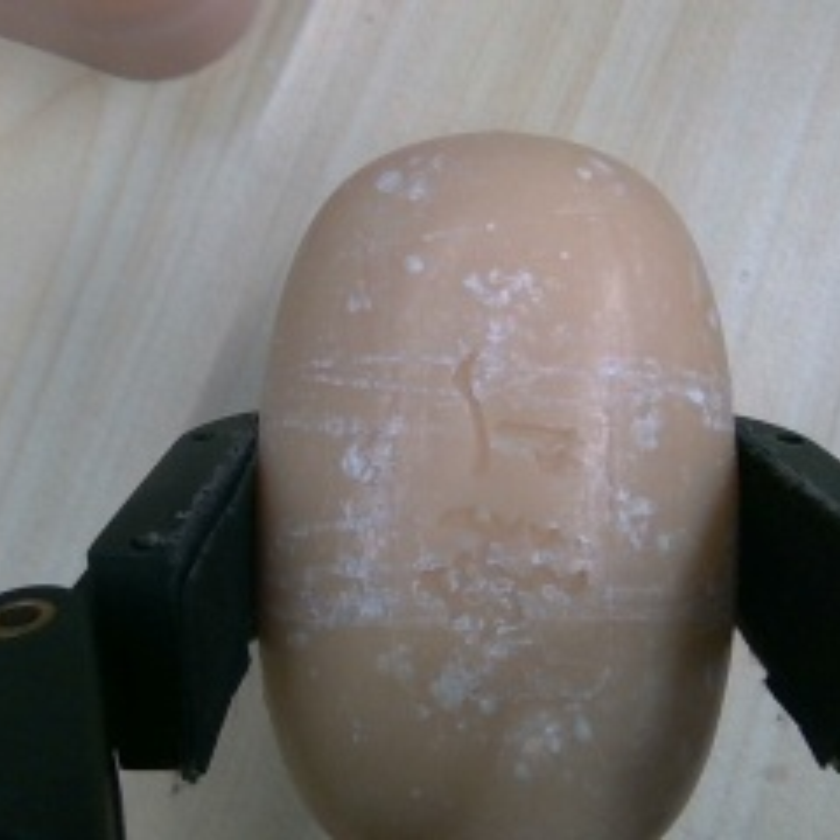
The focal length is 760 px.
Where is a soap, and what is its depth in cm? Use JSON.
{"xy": [495, 488], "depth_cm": 7.3}
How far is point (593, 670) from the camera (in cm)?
7.3
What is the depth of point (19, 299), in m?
0.137
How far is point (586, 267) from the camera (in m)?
0.078
